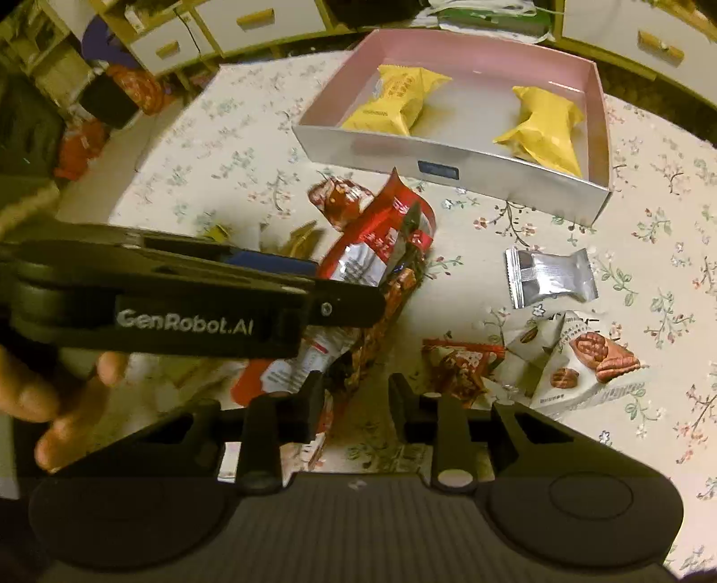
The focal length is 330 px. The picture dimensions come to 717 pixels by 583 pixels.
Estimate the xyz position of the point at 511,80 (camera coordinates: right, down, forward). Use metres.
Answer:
(0.167, -0.241, 0.271)

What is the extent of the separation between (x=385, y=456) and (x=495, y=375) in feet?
0.272

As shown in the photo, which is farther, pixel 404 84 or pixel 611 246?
pixel 404 84

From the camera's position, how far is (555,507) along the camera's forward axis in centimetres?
4.2

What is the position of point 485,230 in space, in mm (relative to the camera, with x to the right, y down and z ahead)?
(93, -52, 221)

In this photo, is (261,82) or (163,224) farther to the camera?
(261,82)

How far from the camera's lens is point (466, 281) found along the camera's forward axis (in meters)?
0.213

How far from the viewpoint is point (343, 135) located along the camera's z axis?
233 mm

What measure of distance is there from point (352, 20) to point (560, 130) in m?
0.693

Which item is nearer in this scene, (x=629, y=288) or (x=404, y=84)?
(x=629, y=288)

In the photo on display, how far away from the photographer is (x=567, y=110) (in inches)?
7.42

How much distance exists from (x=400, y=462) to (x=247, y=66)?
1.827 feet

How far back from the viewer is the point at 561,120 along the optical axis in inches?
7.22

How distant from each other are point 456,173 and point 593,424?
0.197m

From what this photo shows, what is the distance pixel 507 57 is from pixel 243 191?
1.038ft

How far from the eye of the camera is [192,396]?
0.723ft

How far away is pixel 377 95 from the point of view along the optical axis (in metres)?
0.243

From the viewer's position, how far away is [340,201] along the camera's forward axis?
22.9cm

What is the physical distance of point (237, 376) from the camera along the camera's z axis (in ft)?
0.740

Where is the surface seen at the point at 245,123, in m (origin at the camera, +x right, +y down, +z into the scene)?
(-0.131, -0.215, 0.338)

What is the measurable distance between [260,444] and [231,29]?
104.2 cm

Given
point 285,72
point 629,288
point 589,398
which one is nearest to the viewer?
point 589,398

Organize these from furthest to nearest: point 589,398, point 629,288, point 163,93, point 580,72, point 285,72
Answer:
point 163,93, point 285,72, point 580,72, point 629,288, point 589,398
